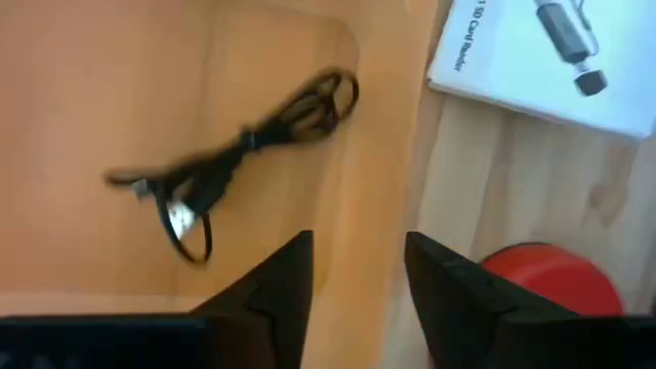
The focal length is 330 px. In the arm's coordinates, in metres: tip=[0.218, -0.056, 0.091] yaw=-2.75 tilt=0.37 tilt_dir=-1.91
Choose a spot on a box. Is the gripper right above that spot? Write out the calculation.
Box: pixel (551, 57)
Where the gripper would land: (311, 209)
Error right in the picture ≈ 0.120 m
Error up in the picture ≈ 0.081 m
Picture right, in the arm's axes = (cos(yaw), sin(yaw)) = (cos(-2.75), sin(-2.75)) = (-0.924, -0.382)
Picture up, in the arm's axes = (-sin(yaw), cos(yaw)) = (0.382, -0.924)
Move = error right × picture right + error up × picture up = 0.120 × (-0.924, -0.382) + 0.081 × (0.382, -0.924) = (-0.080, -0.121) m
New position = tip + move = (0.218, -0.056) + (-0.080, -0.121) = (0.138, -0.177) m
Distance to move = √((-0.080)² + (-0.121)²) = 0.145 m
Lined up (within 0.02 m)? 0.145 ≥ 0.02, so no
